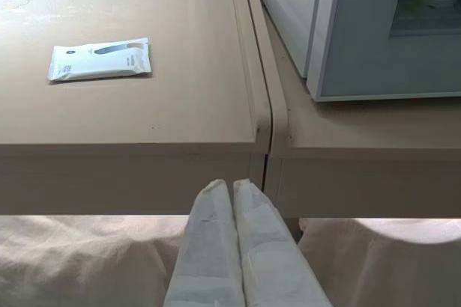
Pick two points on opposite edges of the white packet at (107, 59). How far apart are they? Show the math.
True span ≈ 12.3 cm
Opposite edges: (50, 65), (148, 55)
Apparent span = √((148 − 50)² + (65 − 55)²) = 99 px
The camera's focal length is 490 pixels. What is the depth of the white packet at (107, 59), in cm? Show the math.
Depth = focal length × true span / apparent span = 490 × 12.3 / 99 = 60.9 cm
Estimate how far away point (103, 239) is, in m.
0.801
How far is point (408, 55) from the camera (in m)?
0.489
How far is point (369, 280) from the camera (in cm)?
78.7
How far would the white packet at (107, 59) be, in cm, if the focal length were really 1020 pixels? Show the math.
Depth = focal length × true span / apparent span = 1020 × 12.3 / 99 = 126.7 cm
